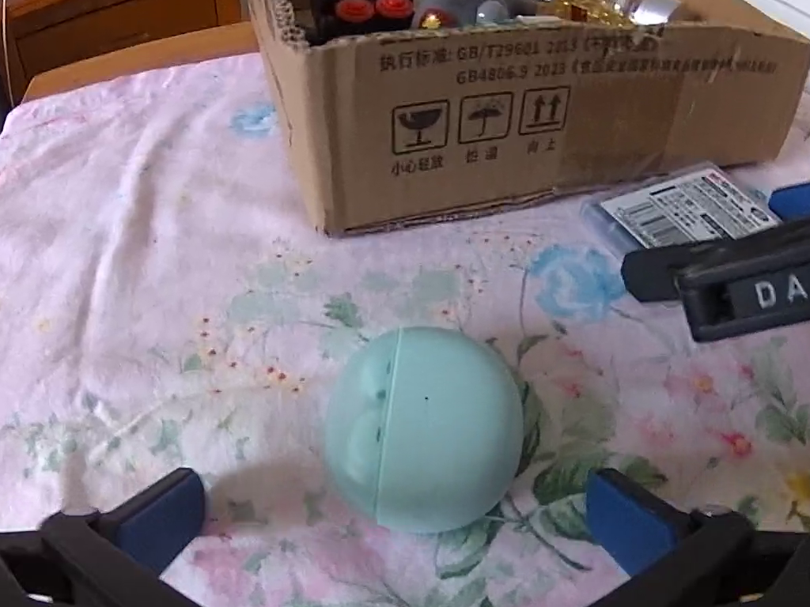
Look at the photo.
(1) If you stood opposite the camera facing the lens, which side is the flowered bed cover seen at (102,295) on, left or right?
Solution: Right
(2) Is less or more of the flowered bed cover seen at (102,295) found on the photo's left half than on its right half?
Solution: More
